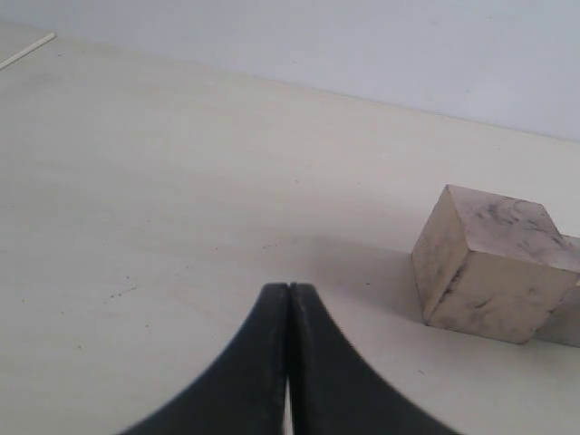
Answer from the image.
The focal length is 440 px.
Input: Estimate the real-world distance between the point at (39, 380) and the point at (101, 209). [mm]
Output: The 3D distance between the point at (39, 380) and the point at (101, 209) comes to 157 mm.
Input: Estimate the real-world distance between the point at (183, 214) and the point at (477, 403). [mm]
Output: The 3D distance between the point at (183, 214) and the point at (477, 403) comes to 264 mm.
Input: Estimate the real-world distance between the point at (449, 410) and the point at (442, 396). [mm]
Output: The 3D distance between the point at (449, 410) and the point at (442, 396) comes to 9 mm.
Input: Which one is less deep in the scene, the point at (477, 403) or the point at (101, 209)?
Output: Between the point at (477, 403) and the point at (101, 209), the one that comes first in depth is the point at (477, 403).
